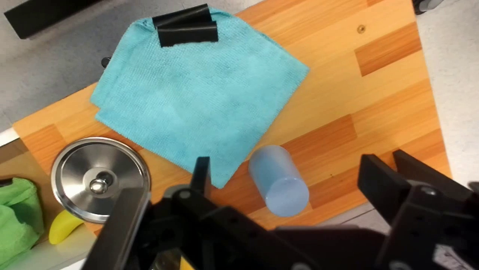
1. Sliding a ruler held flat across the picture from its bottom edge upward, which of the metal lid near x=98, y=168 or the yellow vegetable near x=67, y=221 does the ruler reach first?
The yellow vegetable
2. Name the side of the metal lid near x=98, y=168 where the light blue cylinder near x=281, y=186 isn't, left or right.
Left
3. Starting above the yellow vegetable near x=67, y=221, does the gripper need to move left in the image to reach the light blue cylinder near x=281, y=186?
No
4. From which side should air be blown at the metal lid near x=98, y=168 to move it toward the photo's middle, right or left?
Left
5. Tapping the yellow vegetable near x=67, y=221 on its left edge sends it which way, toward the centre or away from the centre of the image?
Toward the centre
